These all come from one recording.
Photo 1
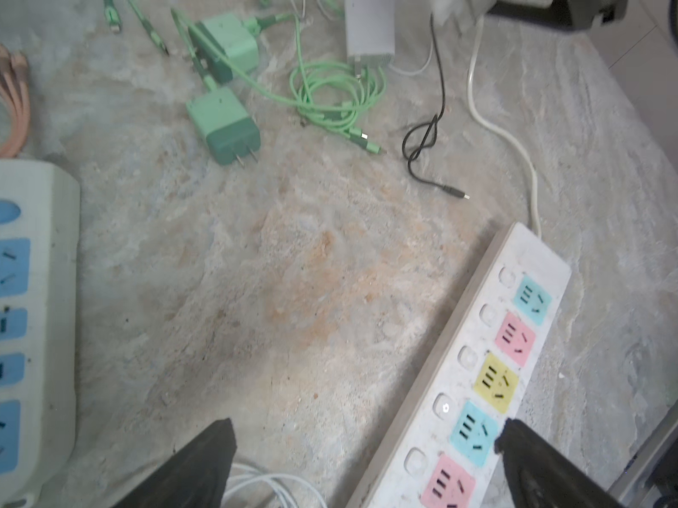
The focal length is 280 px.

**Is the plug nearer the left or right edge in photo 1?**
left

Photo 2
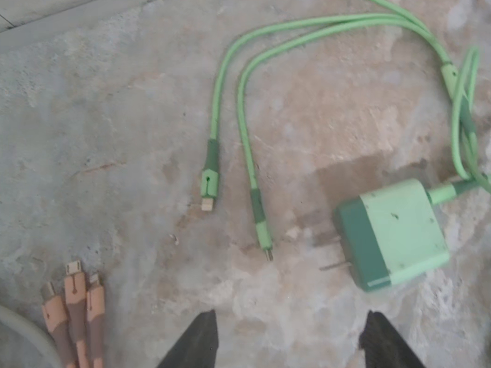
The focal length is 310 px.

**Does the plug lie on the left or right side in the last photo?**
right

